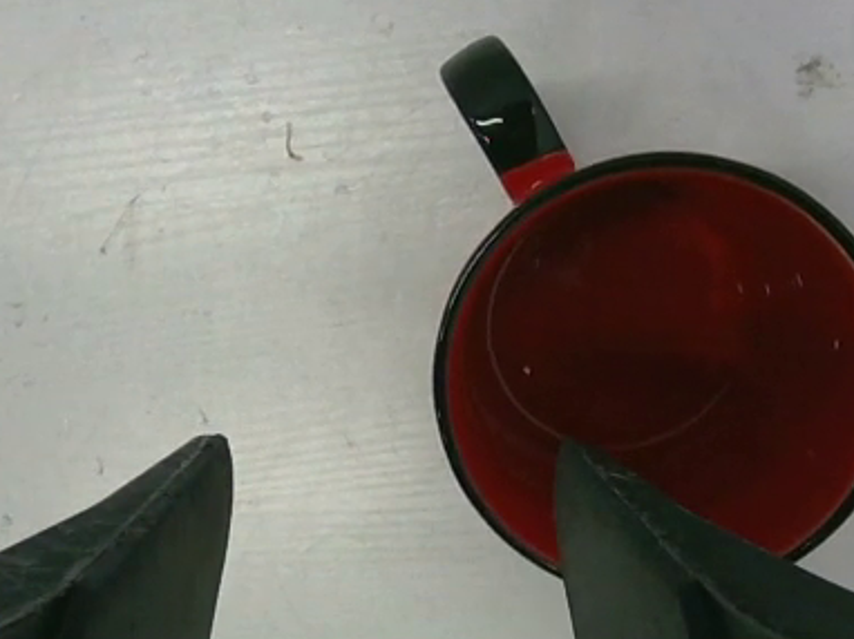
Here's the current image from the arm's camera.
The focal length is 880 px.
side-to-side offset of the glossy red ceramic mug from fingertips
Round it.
right: 8 cm
